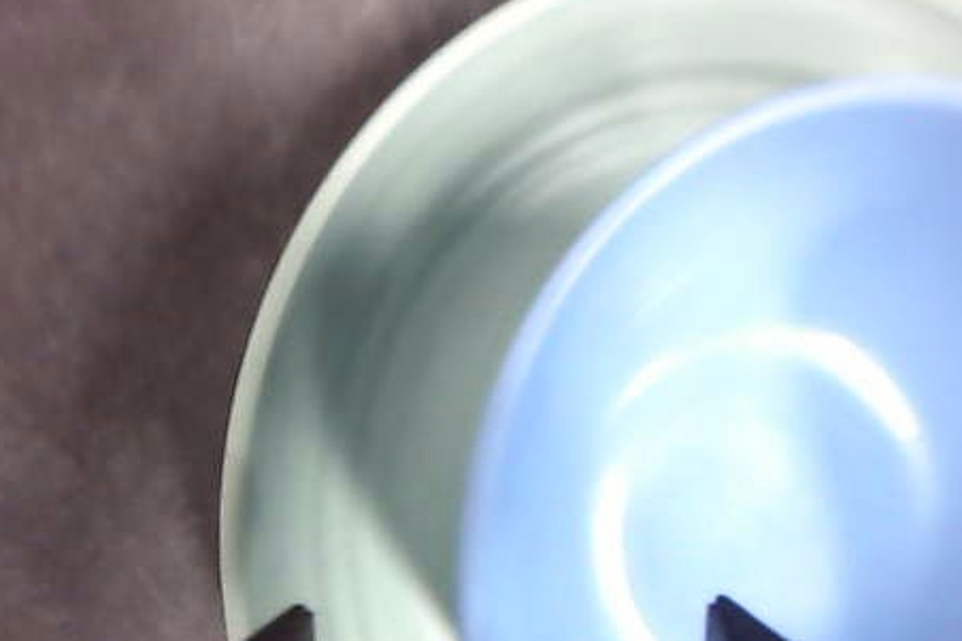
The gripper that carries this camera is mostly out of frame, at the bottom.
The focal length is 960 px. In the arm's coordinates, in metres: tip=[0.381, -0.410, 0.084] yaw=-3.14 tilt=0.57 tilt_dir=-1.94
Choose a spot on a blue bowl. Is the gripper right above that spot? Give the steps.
Blue bowl: at (846, 380)
Spot straight below the gripper: (511, 626)
Offset right in the image ≈ 0.077 m
Offset up in the image ≈ 0.044 m
Image right, in the arm's axes = (cos(yaw), sin(yaw)) = (cos(-3.14), sin(-3.14)) = (-1.000, -0.002)
Image up, in the arm's axes = (-sin(yaw), cos(yaw)) = (0.002, -1.000)
Move = offset right × image right + offset up × image up = 0.077 × (-1.000, -0.002) + 0.044 × (0.002, -1.000) = (-0.077, -0.044) m
Goal = tip + move = (0.381, -0.410) + (-0.077, -0.044) = (0.304, -0.454) m
Length of the move = √((-0.077)² + (-0.044)²) = 0.089 m
Lined up (within 0.02 m)? 0.089 ≥ 0.02, so no
